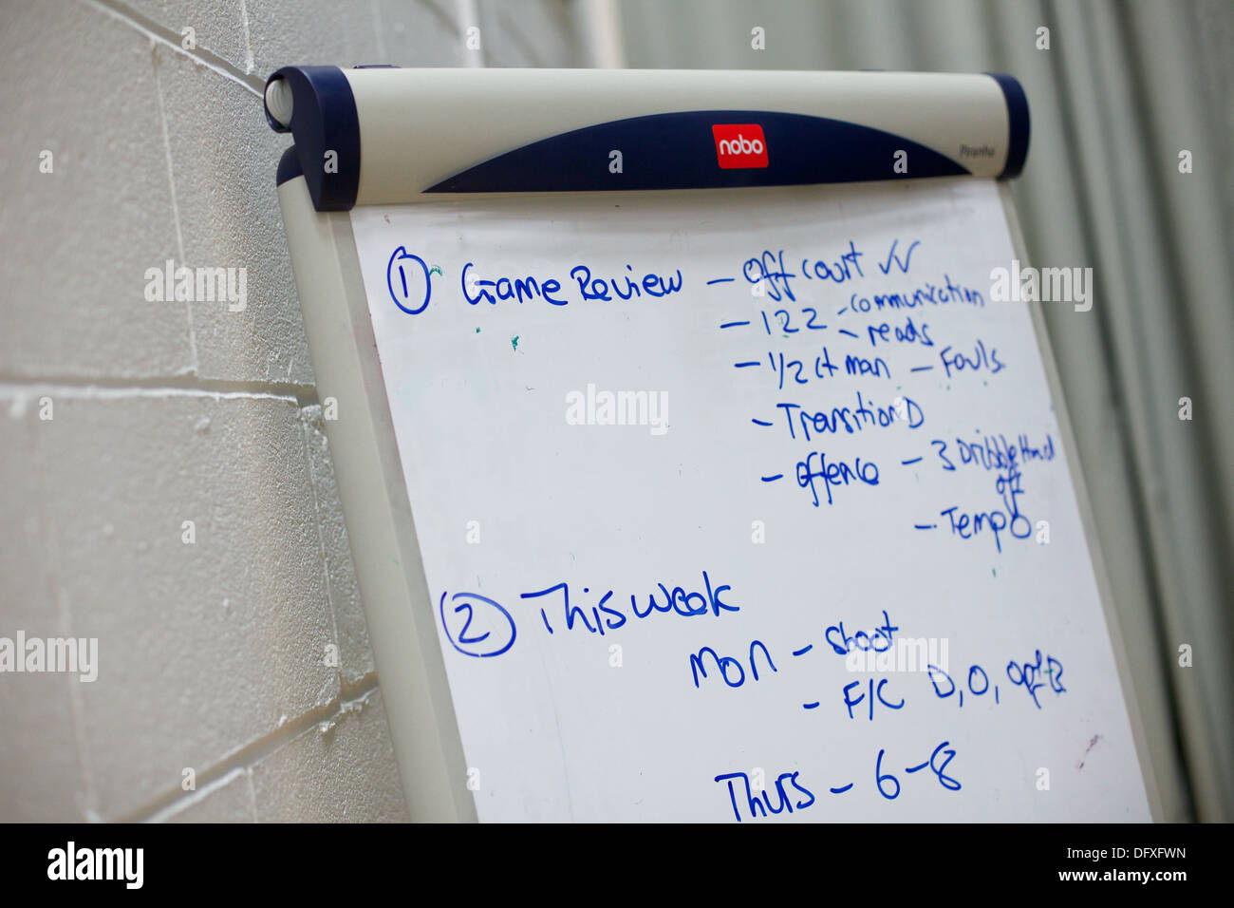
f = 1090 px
> What's the additional depth of pixel (997, 264) compared with the whiteboard panel near (745, 508) in cm? Leave out the unit.
21.6
> Camera-to-pixel (726, 389) range in cm? Leave out the unit.
98.4
> Where along the depth axis is pixel (444, 746), counting from the camera in cm? Leave out the unit.
81.3
> From the camera, how far is pixel (219, 296) in cm? Leave out the unit.
89.3
> Length of the straight line joining the whiteboard panel near (745, 508) and pixel (726, 389) in cm? Leave out the unit.
10.9
> Roughly how far is pixel (444, 746) from pixel (219, 296) in the actual scene in cm? Leave out the unit.
40.5
